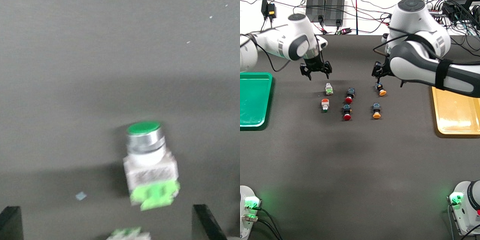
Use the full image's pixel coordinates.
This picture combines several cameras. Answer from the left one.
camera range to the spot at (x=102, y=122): 23.7 centimeters
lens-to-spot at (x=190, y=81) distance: 23.2 centimeters
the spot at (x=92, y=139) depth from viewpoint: 24.0 centimeters
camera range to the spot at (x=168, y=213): 26.4 centimeters
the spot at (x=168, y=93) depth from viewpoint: 23.4 centimeters
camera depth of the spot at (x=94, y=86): 22.8 centimeters
